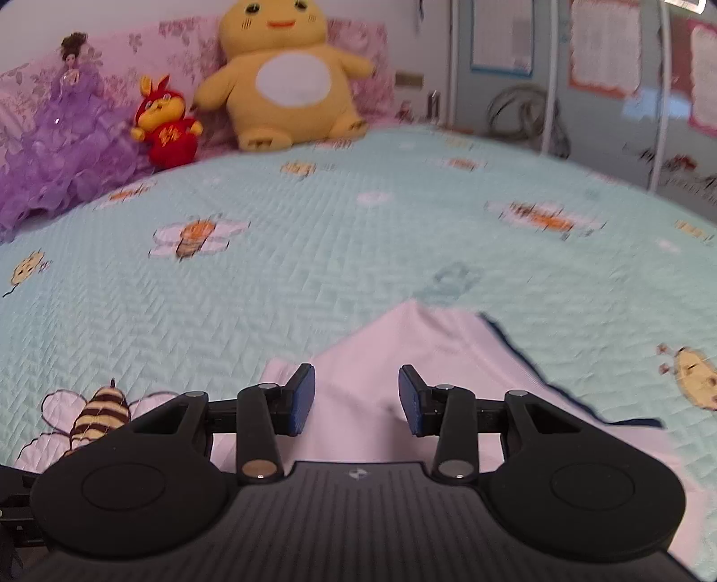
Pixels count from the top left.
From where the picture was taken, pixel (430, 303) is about 26 centimeters away.
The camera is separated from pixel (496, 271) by 30 centimeters.
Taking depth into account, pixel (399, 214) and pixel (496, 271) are 16 centimeters apart.
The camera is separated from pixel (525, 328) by 23 centimeters.
